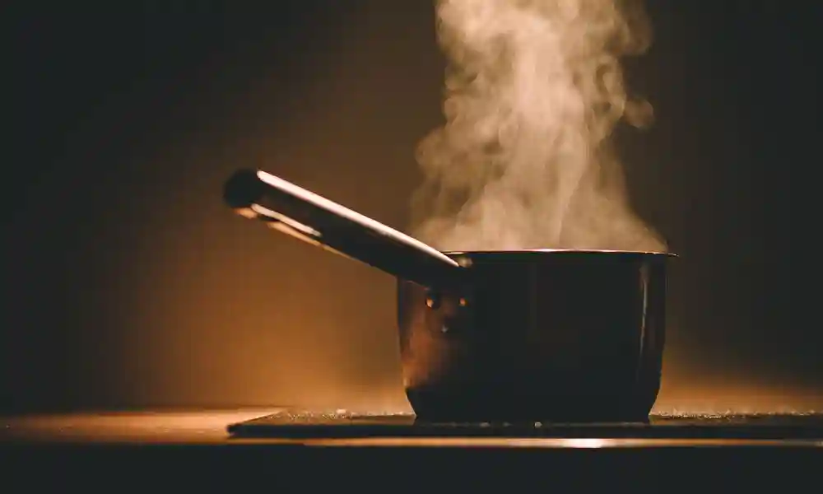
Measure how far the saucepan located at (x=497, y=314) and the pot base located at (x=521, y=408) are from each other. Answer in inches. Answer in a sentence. As the crow flies, the saucepan located at (x=497, y=314) to the pot base located at (x=521, y=408) is 2.3 inches.
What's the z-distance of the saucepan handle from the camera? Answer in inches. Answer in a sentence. The photo places the saucepan handle at a depth of 42.7 inches.
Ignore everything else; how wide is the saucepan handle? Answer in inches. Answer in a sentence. A gripper closing on the saucepan handle needs an opening of about 1.0 inches.
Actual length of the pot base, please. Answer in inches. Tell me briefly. Tip to tip, the pot base measures about 5.6 inches.
